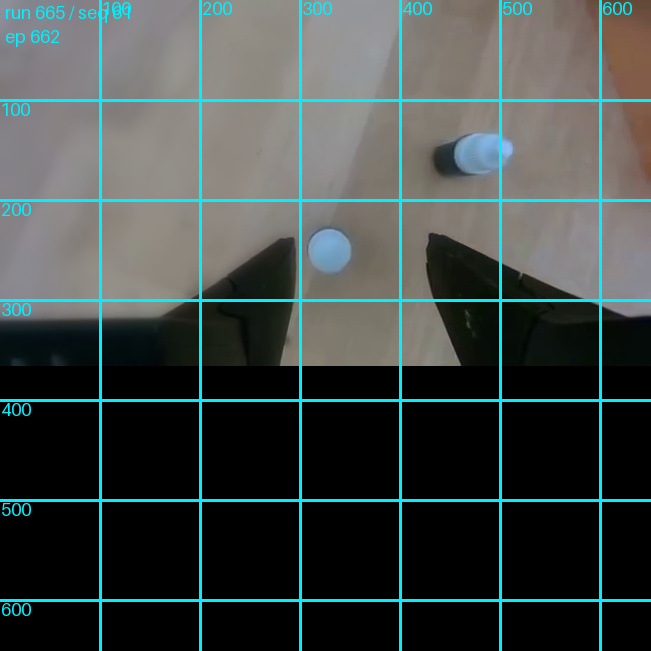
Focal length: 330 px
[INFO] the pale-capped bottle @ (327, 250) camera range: 0.136 metres
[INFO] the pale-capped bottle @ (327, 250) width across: 0.019 metres
